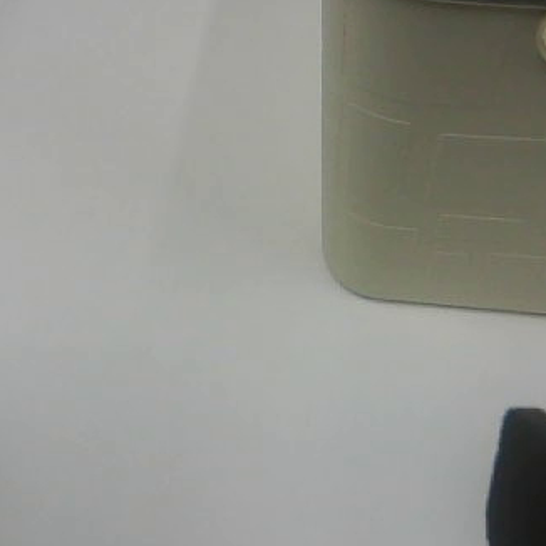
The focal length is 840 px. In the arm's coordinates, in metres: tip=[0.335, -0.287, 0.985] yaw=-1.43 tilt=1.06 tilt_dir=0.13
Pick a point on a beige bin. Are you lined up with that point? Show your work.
Beige bin: at (538, 163)
Going straight down, the gripper lands: below the image
Error right in the image ≈ 0.128 m
Error up in the image ≈ 0.188 m
Image right, in the arm's axes = (cos(yaw), sin(yaw)) = (cos(-1.43), sin(-1.43)) = (0.140, -0.990)
Image up, in the arm's axes = (-sin(yaw), cos(yaw)) = (0.990, 0.140)
Move = error right * image right + error up * image up = 0.128 * (0.140, -0.990) + 0.188 * (0.990, 0.140) = (0.204, -0.100) m
New position = tip + move = (0.335, -0.287) + (0.204, -0.100) = (0.539, -0.387) m
Distance to move = sqrt(0.204^2 + (-0.100)^2) = 0.227 m
Lined up (within 0.02 m)? 0.227 >= 0.02, so no
